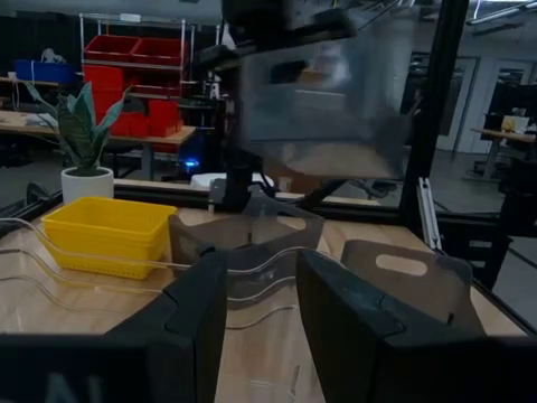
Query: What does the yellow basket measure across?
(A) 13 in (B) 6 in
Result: (B)
